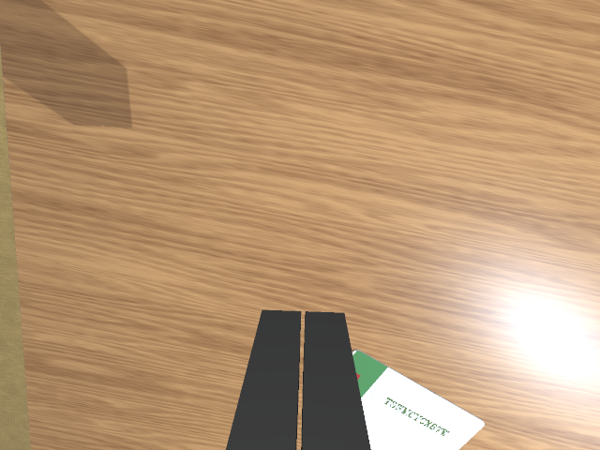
closest to fingertips? pixel column 5, row 43 / pixel column 58, row 212
1. pixel column 5, row 43 2. pixel column 58, row 212
Answer: 2
What's the lateral misalignment of the card relative to the jaws?
1. 57 mm to the left 2. 57 mm to the right
Answer: 2
I'm trying to aim at pixel column 53, row 411 — tell me the sideways and up/down shift.
1. 148 mm to the left / 106 mm up 2. 148 mm to the right / 106 mm down 3. 148 mm to the right / 106 mm up 4. 148 mm to the left / 106 mm down
Answer: 4
how far do I still have to push forward to be even with the card
1. 72 mm 2. 18 mm 3. 45 mm 4. 28 mm
Answer: 1
Is pixel column 53, row 411 beyond where the jaws end up after a 39 mm advance along their pointing direction?
1. No 2. Yes
Answer: 2
